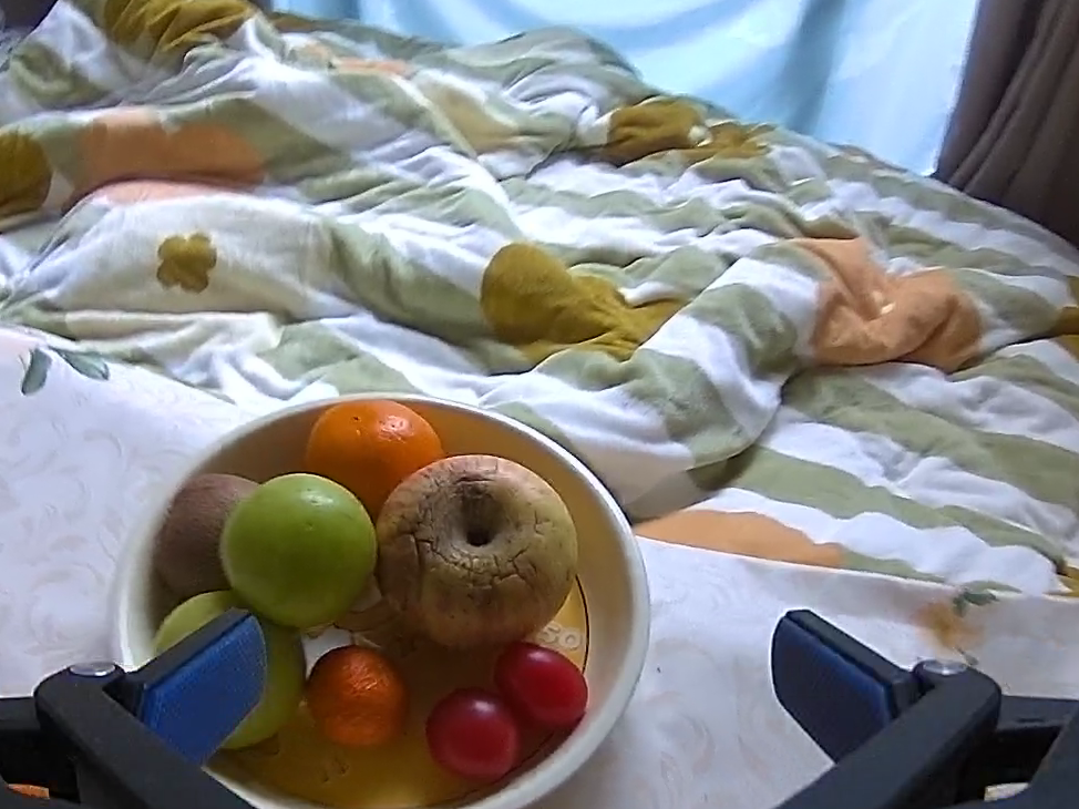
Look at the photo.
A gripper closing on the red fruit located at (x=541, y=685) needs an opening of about 3 cm.
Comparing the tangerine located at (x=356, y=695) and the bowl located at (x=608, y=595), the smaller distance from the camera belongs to the tangerine.
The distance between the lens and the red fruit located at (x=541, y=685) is 26 cm.
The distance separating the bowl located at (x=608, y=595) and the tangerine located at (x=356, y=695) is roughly 10 cm.
